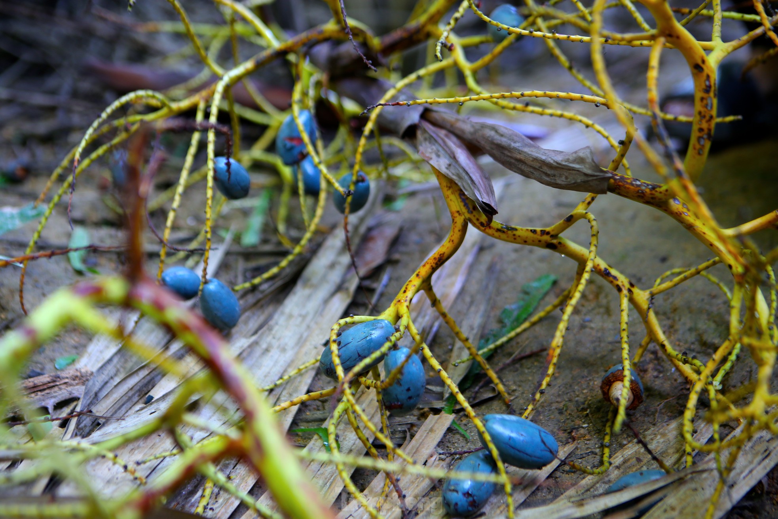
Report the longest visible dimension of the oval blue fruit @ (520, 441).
0.026 m
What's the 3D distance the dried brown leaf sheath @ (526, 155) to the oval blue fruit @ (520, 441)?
0.113 m
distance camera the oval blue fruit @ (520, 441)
0.211 m
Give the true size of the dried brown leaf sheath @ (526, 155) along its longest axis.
0.079 m
